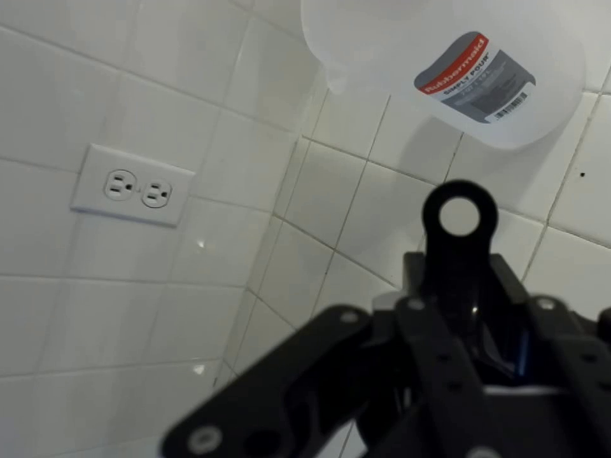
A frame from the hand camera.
Input: If image x increased to the left instead, would the x of the translucent Rubbermaid pitcher minus the x of the wall outlet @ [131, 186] be negative or positive?
(1) negative
(2) positive
Output: (1)
Input: If the aim is to nudge the wall outlet so it ends up nearer the translucent Rubbermaid pitcher, should the gripper contact the wall outlet on its right or left side from the camera's perspective?
(1) right
(2) left
Output: (2)
Input: Sweeping upward from the bottom border of the picture, would the translucent Rubbermaid pitcher be reached after the wall outlet?
(1) yes
(2) no
Output: (1)
Input: If you moved straight from the lens to each object at the same pace, which trip, to the wall outlet or the translucent Rubbermaid pitcher, would be quicker?
(1) the translucent Rubbermaid pitcher
(2) the wall outlet
Output: (1)
